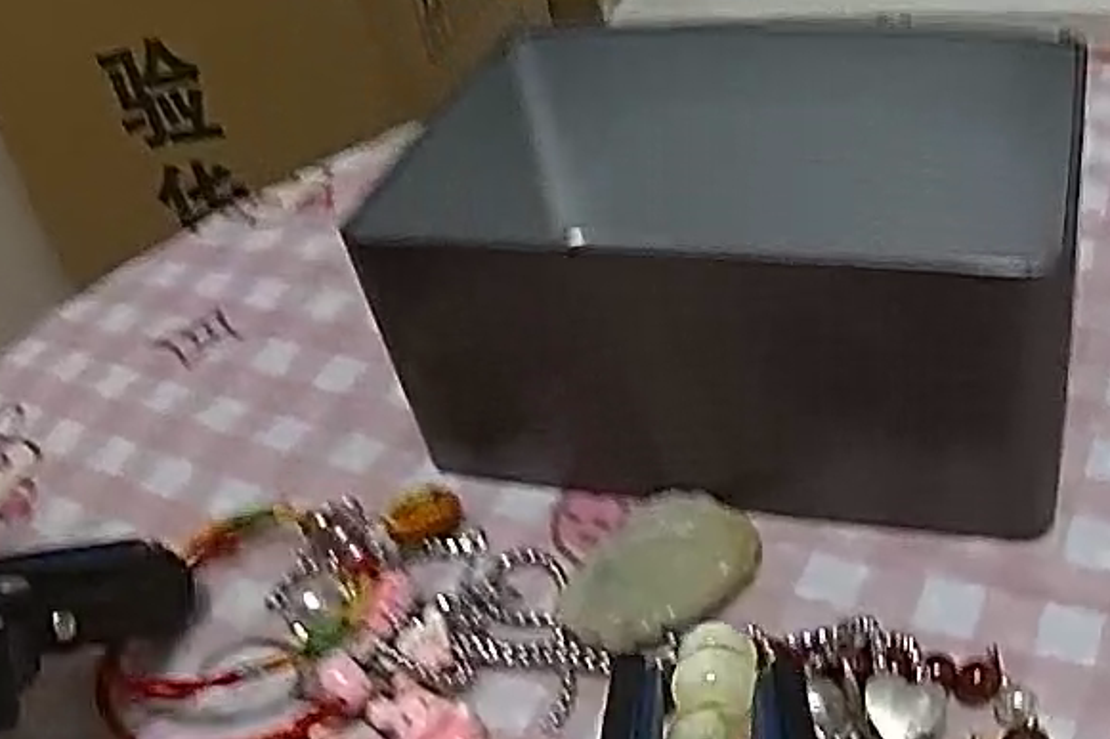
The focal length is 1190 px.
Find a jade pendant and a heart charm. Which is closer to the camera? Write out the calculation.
Jade pendant: pixel (663, 573), depth ≈ 22.9 cm
Heart charm: pixel (919, 715), depth ≈ 19.9 cm
Depths: 19.9 < 22.9
Closer to the camera: heart charm
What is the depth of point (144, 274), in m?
0.360
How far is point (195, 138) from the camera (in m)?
0.912
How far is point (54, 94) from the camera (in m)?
0.910
